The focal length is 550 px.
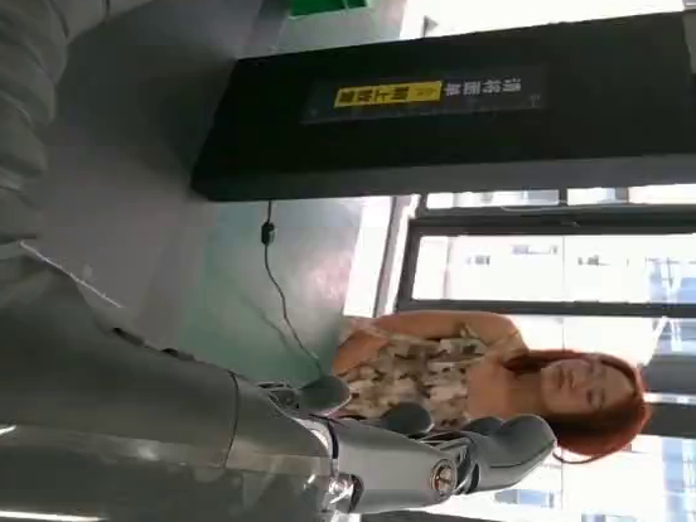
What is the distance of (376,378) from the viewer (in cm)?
117.3

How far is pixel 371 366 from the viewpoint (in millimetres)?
1180

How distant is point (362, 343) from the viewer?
1.20 meters

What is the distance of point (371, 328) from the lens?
1.22m

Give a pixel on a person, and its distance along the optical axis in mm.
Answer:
(468, 373), 1138 mm

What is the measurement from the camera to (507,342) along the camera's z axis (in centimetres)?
115.1

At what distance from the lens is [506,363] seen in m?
1.11
